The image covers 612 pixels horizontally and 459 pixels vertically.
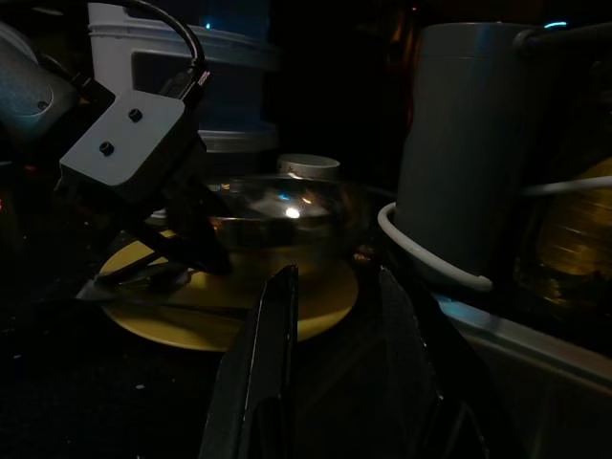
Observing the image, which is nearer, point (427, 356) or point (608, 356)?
point (427, 356)

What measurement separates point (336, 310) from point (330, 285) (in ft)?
0.111

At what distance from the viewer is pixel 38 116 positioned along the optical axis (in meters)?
0.205

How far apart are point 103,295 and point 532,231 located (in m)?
0.401

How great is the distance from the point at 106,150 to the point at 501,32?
0.303m

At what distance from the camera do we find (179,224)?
0.241 m

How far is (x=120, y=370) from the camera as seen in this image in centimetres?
23.1

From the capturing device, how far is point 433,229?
37.6 cm

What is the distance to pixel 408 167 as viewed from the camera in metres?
0.392

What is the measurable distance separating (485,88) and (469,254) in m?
0.153

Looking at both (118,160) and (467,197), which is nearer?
(118,160)

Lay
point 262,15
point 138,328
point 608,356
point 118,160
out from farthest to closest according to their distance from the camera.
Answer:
point 262,15 → point 608,356 → point 138,328 → point 118,160

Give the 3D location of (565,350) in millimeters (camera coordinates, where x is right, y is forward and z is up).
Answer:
(231, 341, -117)

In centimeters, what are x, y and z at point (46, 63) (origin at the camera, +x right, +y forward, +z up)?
(-15.1, 22.4, 9.1)

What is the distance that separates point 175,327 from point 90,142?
14.3cm

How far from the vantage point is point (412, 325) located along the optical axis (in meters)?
0.081

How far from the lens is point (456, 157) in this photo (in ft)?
1.142

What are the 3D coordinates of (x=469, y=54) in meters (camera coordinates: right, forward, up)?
(0.137, 0.322, 0.138)

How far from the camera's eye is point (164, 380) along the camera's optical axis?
0.753 feet

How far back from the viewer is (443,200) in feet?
1.194

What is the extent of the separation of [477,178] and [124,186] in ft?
0.976

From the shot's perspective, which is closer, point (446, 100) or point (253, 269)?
point (253, 269)

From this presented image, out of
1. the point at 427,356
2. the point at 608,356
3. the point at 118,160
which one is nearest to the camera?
the point at 427,356
